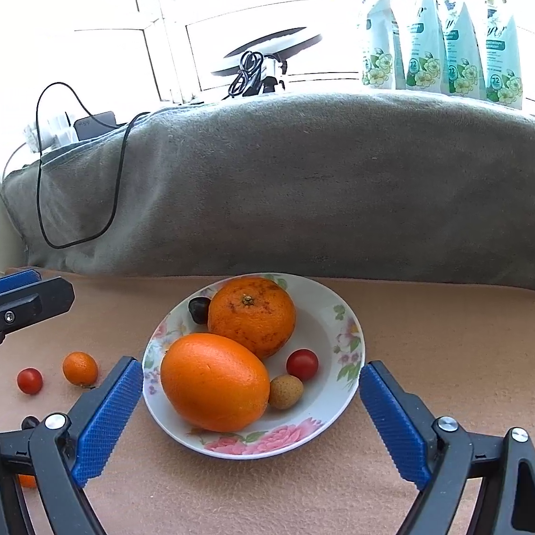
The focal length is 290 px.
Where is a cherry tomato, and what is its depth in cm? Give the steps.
Position in the image: (303, 362)
Endpoints: (289, 356), (317, 371)
Size in pixels = √((317 − 289)² + (371 − 356)²) = 32 px
Physical size ≈ 2.4 cm
Depth = focal length × physical size ÷ size in pixels = 290 × 2.4 ÷ 32 = 21.8 cm
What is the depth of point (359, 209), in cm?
22.7
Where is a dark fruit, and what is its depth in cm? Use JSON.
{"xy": [200, 304], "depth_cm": 26.1}
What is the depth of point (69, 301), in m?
0.130
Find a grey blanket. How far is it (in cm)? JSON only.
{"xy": [398, 184], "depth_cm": 20.1}
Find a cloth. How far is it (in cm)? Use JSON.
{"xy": [300, 522], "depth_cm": 13.6}
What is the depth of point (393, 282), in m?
0.267
